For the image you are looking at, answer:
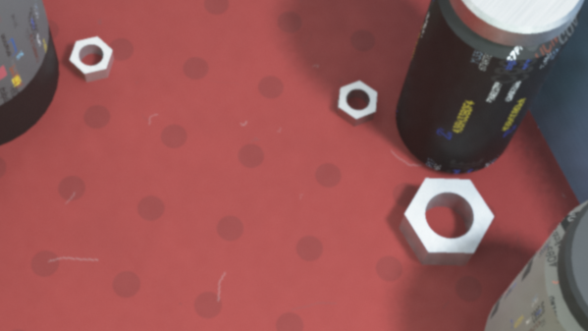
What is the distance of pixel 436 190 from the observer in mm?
561

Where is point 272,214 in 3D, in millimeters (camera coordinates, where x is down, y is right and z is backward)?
(25, -11, -573)

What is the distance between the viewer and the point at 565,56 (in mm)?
544

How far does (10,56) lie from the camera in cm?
51.7

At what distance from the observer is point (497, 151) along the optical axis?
22.38 inches

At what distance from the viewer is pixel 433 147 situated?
562mm

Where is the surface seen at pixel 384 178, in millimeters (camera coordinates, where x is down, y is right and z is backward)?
(7, 47, -584)

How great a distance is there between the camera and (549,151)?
0.596 m

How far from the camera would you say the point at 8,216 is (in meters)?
0.564

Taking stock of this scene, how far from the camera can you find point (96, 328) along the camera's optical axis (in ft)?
1.788

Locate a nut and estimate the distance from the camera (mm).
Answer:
(87,49), 597 mm
